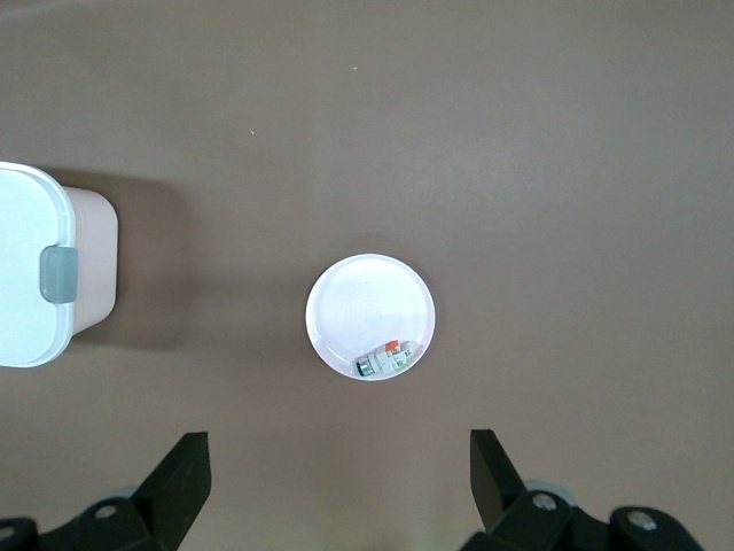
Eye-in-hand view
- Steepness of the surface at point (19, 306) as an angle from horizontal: 2°
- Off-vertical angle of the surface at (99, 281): 12°
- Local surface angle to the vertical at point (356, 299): 89°
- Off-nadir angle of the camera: 8°
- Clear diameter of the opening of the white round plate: 168 millimetres
